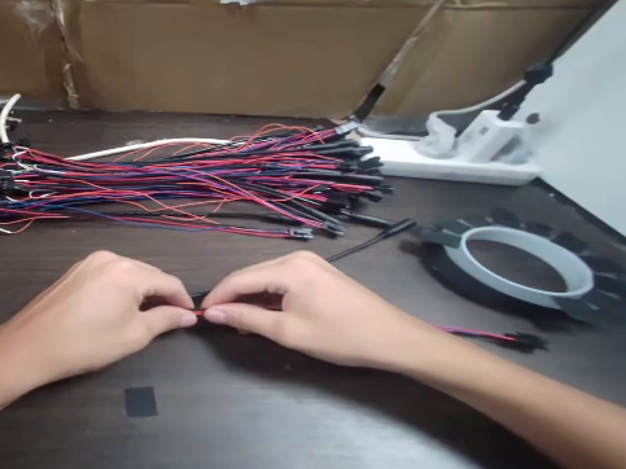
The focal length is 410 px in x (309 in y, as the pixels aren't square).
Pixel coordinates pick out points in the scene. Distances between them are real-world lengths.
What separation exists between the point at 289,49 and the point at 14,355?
451 mm

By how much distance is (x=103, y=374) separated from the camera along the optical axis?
237mm

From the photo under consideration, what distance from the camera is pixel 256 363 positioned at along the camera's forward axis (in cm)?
28.2

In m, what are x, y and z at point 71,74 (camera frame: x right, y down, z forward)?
(-0.261, -0.247, 0.394)

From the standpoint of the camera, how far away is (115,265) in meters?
0.203

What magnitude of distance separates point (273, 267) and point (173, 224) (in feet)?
0.436

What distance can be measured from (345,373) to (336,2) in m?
0.414

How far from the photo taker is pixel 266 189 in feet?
1.282

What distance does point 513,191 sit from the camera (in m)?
0.530

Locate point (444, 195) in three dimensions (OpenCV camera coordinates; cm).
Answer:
(11.6, -5.3, 48.7)

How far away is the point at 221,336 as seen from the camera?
0.934ft

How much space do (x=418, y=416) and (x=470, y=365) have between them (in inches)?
2.63

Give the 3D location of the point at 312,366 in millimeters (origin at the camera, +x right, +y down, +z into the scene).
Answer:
(-4, 111, 294)

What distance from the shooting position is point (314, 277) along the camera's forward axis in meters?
0.247

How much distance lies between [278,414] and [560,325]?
22.8 centimetres

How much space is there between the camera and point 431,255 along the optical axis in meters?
0.413

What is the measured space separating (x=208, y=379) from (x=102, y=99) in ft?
1.430

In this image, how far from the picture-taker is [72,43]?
36.1 centimetres
